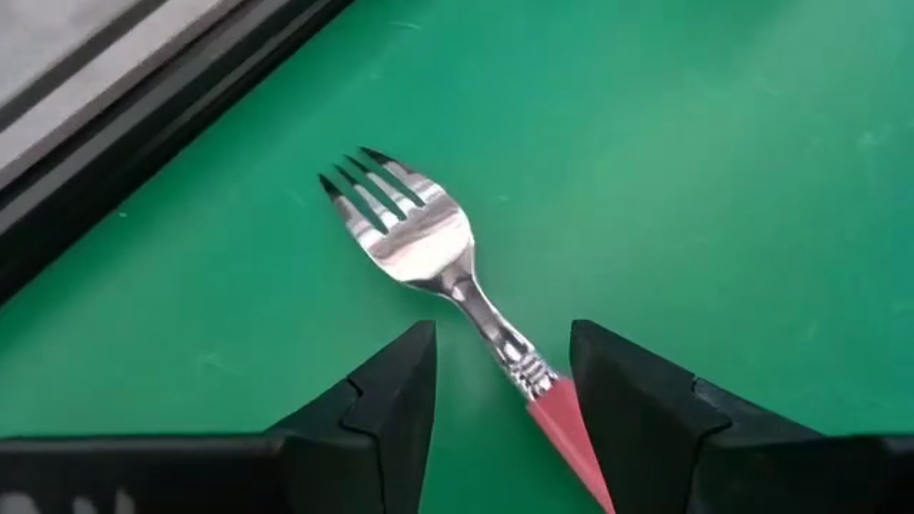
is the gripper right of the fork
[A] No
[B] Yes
B
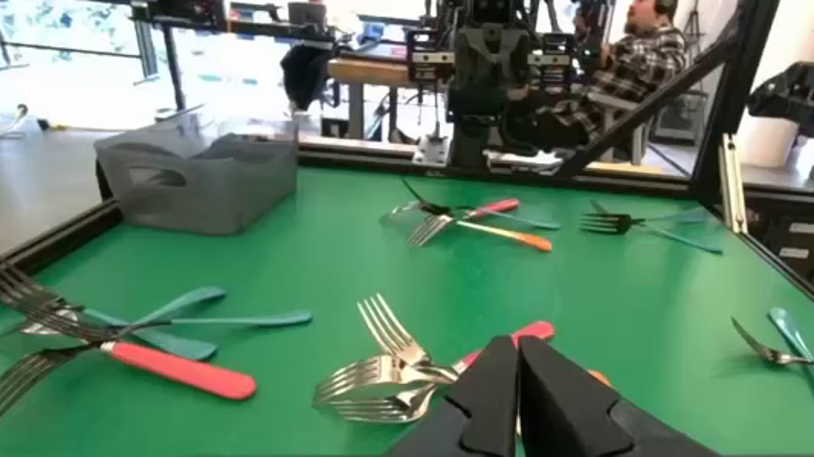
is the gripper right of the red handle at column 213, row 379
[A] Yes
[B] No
A
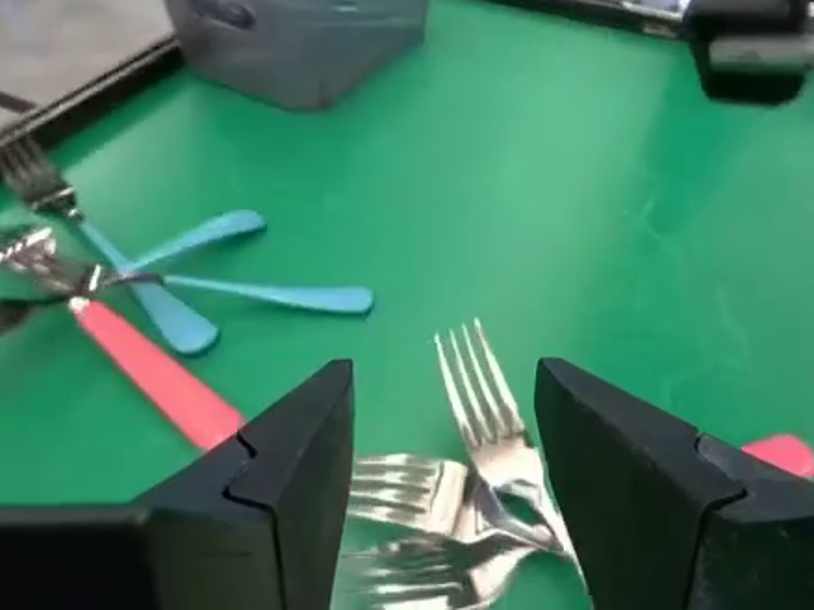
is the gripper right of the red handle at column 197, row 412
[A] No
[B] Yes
B
